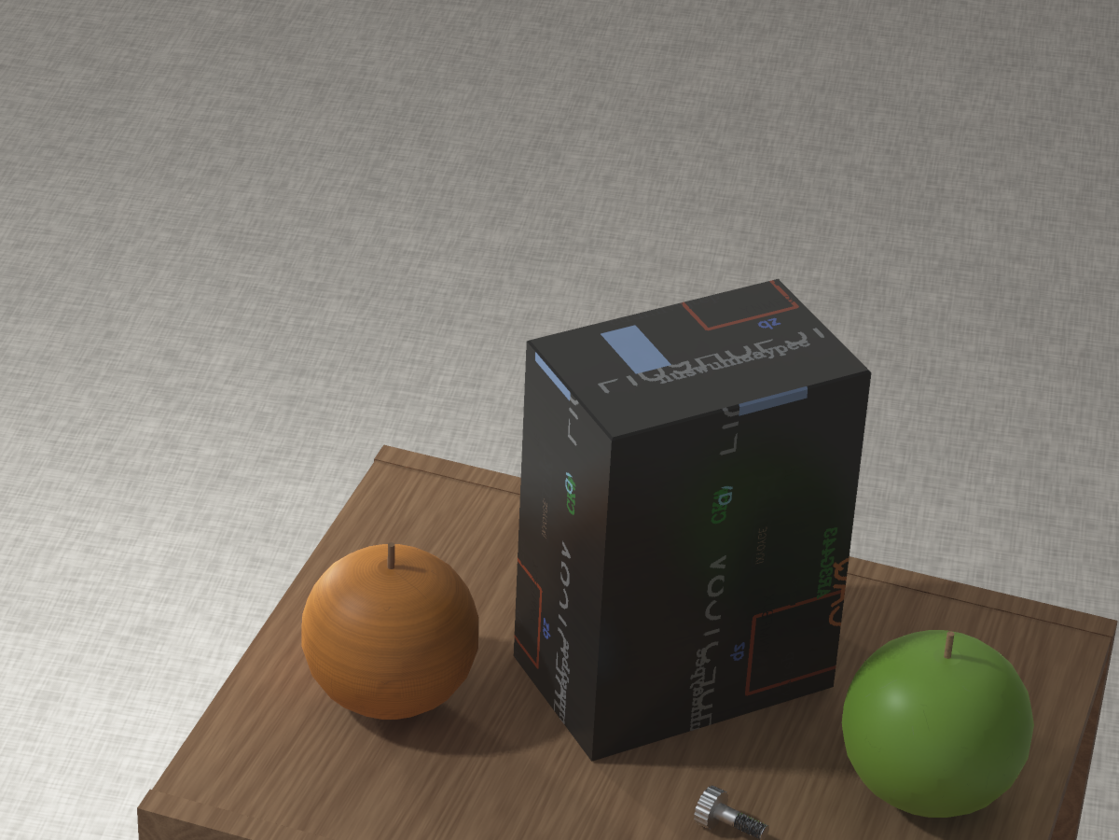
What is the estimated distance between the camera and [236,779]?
1.08m

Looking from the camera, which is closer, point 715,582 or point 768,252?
point 715,582

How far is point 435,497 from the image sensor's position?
4.016ft

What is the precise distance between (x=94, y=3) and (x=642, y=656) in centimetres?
165.0

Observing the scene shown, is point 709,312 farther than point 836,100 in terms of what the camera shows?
No

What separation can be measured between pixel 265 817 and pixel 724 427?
21.1 centimetres

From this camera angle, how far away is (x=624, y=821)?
1076 millimetres

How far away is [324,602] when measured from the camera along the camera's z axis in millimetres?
1089

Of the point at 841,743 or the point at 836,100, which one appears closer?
the point at 841,743

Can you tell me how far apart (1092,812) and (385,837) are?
2.850 ft

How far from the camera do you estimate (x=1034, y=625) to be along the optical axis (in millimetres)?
1173

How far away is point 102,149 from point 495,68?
13.51 inches

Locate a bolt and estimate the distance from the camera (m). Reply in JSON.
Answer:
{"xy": [720, 811], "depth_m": 1.068}

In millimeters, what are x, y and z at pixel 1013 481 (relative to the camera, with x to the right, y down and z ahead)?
(311, 42, 2110)

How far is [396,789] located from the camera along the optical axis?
42.69 inches

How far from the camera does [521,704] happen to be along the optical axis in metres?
1.12

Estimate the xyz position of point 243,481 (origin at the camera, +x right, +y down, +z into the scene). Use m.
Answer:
(-0.213, 0.041, 2.074)

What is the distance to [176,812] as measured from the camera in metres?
1.07
